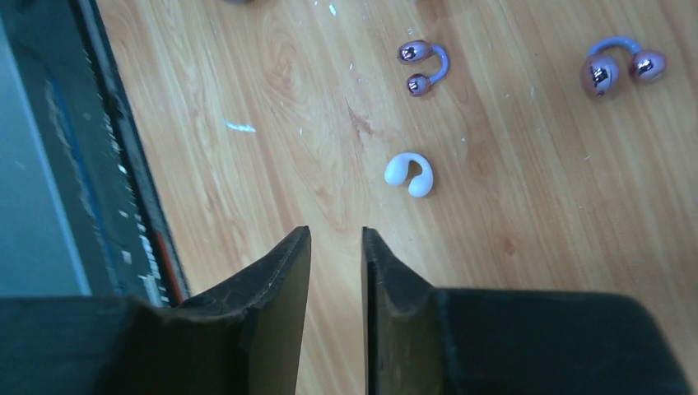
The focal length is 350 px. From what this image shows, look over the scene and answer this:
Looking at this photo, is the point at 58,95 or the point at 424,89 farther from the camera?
the point at 58,95

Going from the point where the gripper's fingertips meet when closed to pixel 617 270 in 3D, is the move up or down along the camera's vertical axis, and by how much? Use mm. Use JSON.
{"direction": "down", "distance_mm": 19}

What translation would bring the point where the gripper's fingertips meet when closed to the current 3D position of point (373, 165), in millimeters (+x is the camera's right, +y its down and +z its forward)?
(23, -37, 72)

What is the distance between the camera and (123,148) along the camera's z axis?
1.120ft

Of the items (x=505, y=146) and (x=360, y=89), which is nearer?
(x=505, y=146)

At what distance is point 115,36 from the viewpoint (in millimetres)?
317

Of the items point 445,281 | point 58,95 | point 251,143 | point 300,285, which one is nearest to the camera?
point 300,285

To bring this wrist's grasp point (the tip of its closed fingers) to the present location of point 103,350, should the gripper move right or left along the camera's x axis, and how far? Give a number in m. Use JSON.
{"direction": "left", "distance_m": 0.017}

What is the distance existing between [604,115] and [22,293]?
630mm

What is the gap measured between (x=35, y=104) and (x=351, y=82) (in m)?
0.380

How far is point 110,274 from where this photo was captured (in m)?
0.359

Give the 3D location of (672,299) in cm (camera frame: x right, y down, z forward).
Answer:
(15.2, 4.8, 16.3)

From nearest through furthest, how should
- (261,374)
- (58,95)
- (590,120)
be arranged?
(261,374)
(590,120)
(58,95)

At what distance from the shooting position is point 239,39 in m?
0.256

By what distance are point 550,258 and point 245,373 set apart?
173 millimetres

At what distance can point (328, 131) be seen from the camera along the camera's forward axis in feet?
0.763

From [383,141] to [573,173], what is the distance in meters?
0.102

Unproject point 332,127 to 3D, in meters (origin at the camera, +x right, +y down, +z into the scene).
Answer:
(-0.008, -0.045, 0.231)

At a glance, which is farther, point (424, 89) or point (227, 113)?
point (227, 113)

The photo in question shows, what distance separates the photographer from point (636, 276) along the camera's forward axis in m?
0.168

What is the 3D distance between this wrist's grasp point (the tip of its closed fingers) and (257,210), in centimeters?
13.3

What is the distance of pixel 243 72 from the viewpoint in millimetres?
258

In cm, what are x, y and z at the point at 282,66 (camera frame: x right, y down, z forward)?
(-4.3, -8.9, 24.2)

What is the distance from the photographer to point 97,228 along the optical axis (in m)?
0.360

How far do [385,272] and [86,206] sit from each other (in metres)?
0.389

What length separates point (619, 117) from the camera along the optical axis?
0.537 feet

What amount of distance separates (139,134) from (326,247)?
0.219 meters
